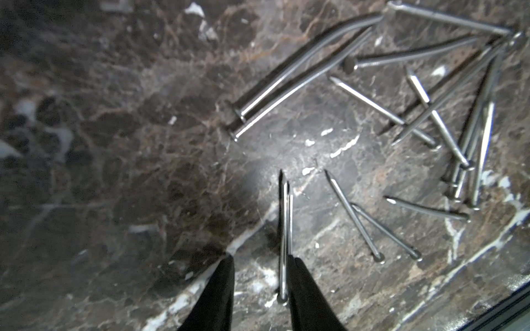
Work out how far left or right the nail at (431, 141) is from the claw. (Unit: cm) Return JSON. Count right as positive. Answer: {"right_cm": 9.1}
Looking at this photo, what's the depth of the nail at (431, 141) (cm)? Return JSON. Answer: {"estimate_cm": 9.9}
